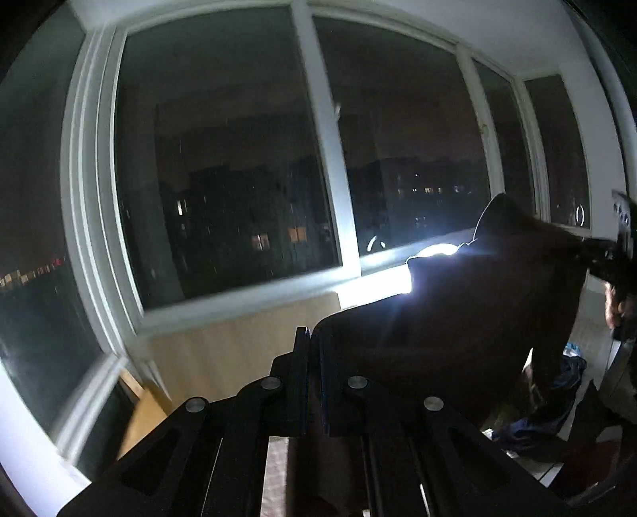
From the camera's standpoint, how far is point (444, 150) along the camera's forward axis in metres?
0.836

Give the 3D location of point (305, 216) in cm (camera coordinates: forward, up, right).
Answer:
(75.2, 15.9, -3.3)

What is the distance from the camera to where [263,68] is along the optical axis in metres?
0.596

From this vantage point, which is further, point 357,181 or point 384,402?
point 357,181

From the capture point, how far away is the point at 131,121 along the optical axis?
521 mm

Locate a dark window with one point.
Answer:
(238, 179)

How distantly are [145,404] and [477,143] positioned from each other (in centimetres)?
171.0

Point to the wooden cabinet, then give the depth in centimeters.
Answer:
[238, 358], 68.8 centimeters

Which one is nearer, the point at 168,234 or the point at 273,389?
the point at 273,389

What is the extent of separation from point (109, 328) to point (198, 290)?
0.335 m

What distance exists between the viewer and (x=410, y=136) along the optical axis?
781mm

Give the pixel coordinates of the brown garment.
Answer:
(477, 318)

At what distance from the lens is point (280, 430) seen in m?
0.066

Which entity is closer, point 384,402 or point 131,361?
point 384,402

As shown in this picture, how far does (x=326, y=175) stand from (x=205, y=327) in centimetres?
57.9

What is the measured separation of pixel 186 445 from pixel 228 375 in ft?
2.419

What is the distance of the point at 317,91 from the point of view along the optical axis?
635 millimetres

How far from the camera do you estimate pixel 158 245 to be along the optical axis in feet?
2.127

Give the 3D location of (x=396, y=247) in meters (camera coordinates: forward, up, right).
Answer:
(0.857, 0.070, 0.293)

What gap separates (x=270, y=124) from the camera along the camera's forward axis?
0.656m
